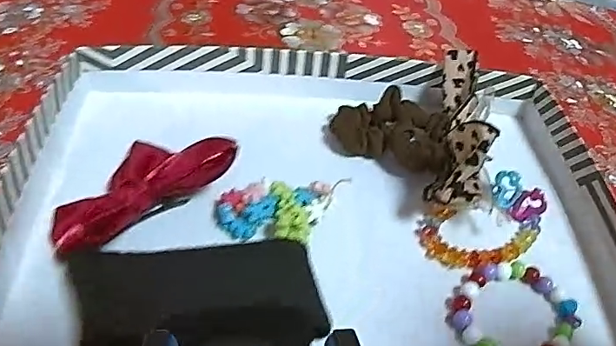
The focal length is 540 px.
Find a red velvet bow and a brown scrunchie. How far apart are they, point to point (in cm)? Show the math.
Red velvet bow: at (154, 176), depth ≈ 26.7 cm
Brown scrunchie: at (400, 129), depth ≈ 30.3 cm
Offset in the image plane ≈ 13.9 cm
Depth offset = 30.3 − 26.7 = 3.6 cm
Straight-line distance = √(offset in the image plane² + depth offset²) = √(13.9² + 3.6²) = 14.4 cm
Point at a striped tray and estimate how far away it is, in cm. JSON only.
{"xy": [14, 332], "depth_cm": 22.8}
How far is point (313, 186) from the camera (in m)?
0.30
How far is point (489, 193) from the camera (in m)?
0.30
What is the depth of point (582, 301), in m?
0.25
